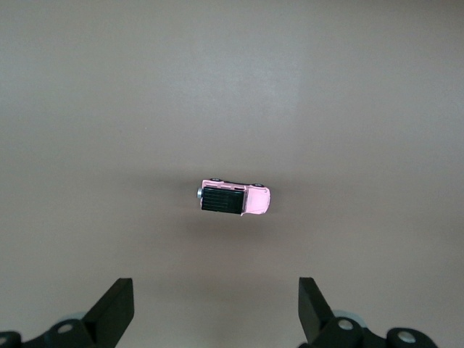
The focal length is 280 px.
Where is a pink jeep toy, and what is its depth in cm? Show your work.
Location: (221, 196)
Opposite edges: (197, 192), (269, 201)
Apparent size = sqrt((269 - 197)**2 + (201 - 192)**2) = 73 px
Real size ~ 13.0 cm
Depth = focal length * real size / apparent size = 280 * 13.0 / 73 = 49.9 cm
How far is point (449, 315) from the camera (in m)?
0.579
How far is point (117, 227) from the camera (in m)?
0.549
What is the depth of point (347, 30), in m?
0.480
